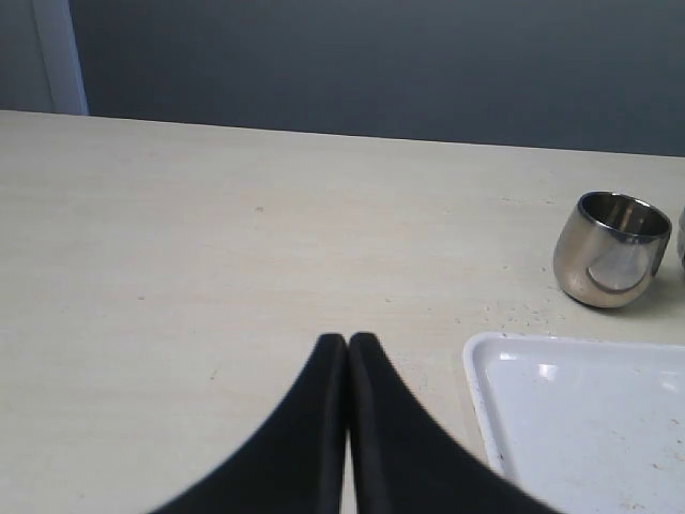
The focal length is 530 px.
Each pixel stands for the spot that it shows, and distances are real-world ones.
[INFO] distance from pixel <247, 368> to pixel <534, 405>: 7.5 in
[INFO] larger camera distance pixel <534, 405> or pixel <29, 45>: pixel <29, 45>
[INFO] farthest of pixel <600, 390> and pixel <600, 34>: pixel <600, 34>
